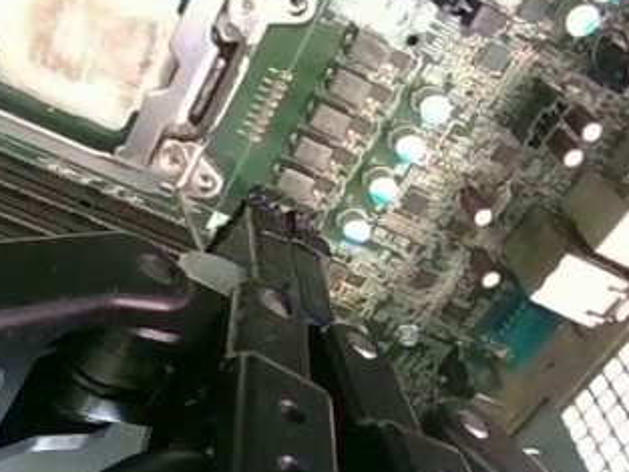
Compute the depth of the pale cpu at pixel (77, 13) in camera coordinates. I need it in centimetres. 19.6 centimetres.
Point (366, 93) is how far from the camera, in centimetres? 21.6 centimetres.
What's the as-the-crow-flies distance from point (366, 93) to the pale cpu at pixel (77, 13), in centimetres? 7.7 centimetres.
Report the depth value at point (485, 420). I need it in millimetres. 122 millimetres.
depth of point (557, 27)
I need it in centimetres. 21.9 centimetres.
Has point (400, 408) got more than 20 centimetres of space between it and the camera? No.
